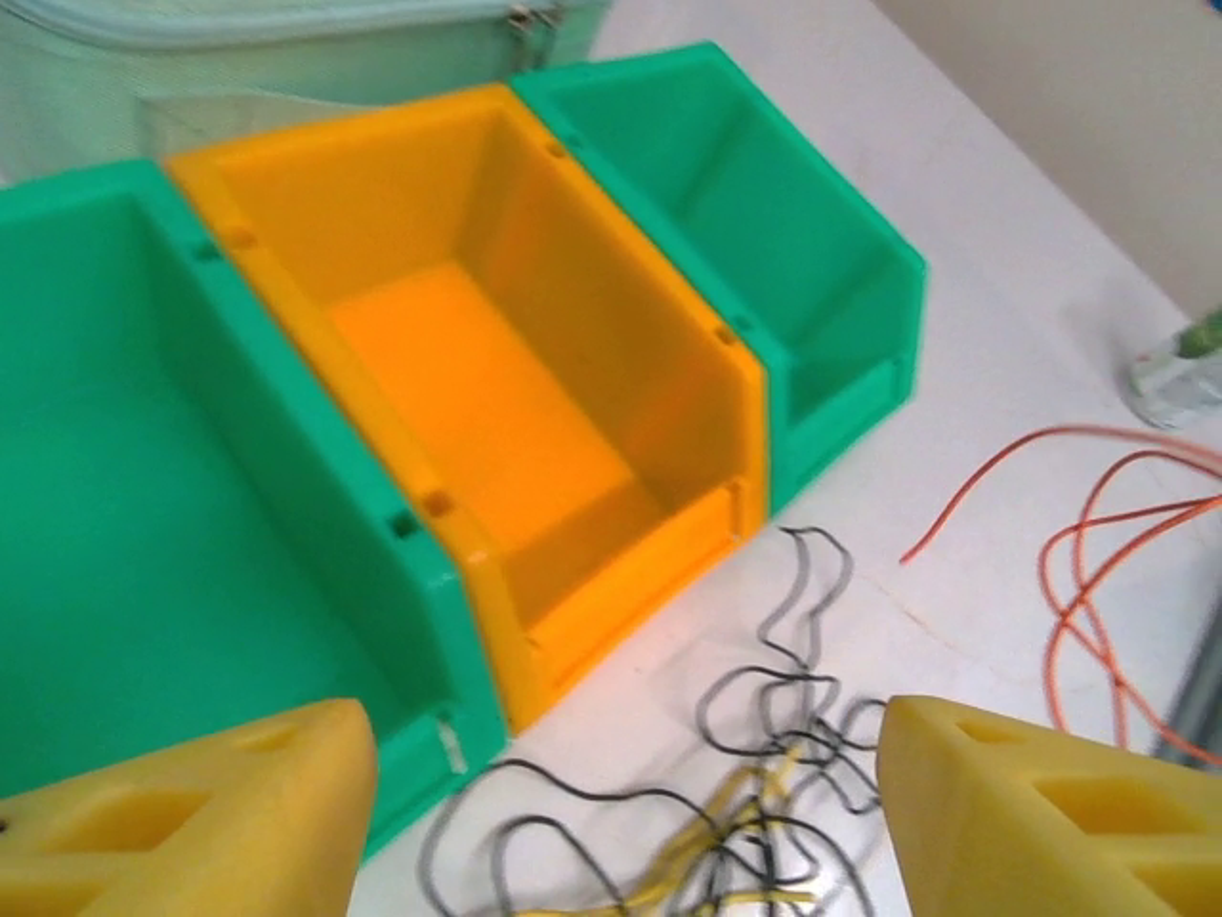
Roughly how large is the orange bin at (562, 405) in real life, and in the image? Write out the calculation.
Real size ≈ 17.7 cm
Opposite edges: (371, 115), (667, 597)
Size in the image = sqrt((667 - 371)^2 + (597 - 115)^2) = 566 px
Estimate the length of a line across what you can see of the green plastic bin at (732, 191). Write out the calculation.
Real size ≈ 18.0 cm
Opposite edges: (645, 56), (873, 425)
Size in the image = sqrt((873 - 645)^2 + (425 - 56)^2) = 434 px
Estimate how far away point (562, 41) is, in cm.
31.8
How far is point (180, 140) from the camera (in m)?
0.24
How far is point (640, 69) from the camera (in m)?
0.30
